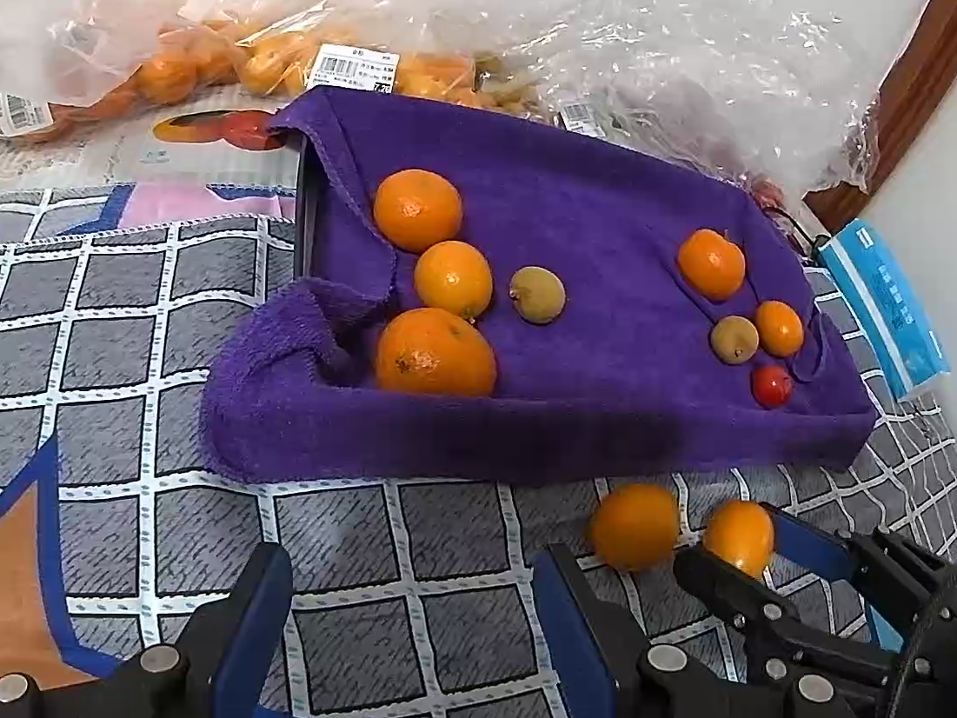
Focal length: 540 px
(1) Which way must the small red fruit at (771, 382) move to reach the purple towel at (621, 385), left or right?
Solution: left
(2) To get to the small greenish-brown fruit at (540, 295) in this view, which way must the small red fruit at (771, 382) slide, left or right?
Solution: left
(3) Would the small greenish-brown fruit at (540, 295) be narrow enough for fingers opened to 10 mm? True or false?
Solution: false
